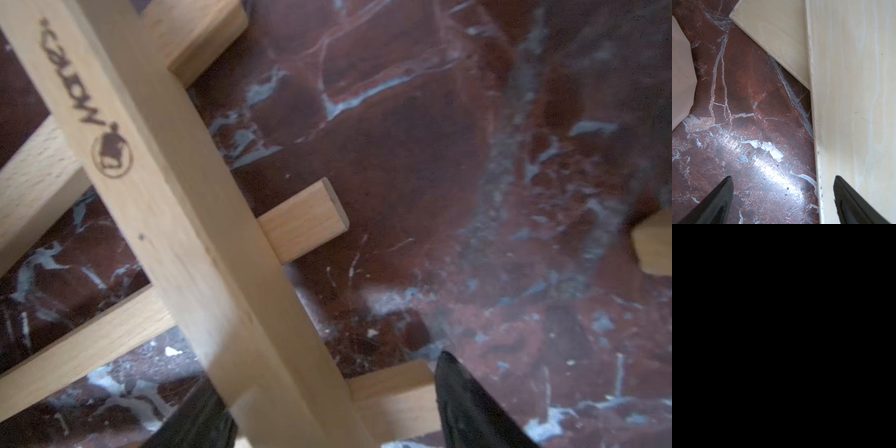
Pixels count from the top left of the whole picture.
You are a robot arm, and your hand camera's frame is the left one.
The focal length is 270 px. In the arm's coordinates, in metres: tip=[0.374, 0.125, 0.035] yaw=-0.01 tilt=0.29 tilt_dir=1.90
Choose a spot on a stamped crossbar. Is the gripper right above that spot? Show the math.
Stamped crossbar: at (146, 172)
Where the gripper would land: (344, 316)
Offset right in the picture ≈ -0.045 m
Offset up in the picture ≈ 0.063 m
Picture right, in the arm's axes = (cos(yaw), sin(yaw)) = (cos(-0.01), sin(-0.01)) = (1.000, -0.010)
Picture up, in the arm's axes = (-sin(yaw), cos(yaw)) = (0.010, 1.000)
Move = offset right · picture right + offset up · picture up = -0.045 · (1.000, -0.010) + 0.063 · (0.010, 1.000) = (-0.044, 0.063) m
New position = tip + move = (0.374, 0.125) + (-0.044, 0.063) = (0.330, 0.188) m
Length of the move = √((-0.044)² + 0.063²) = 0.077 m
Lined up (within 0.02 m)? 0.077 ≥ 0.02, so no
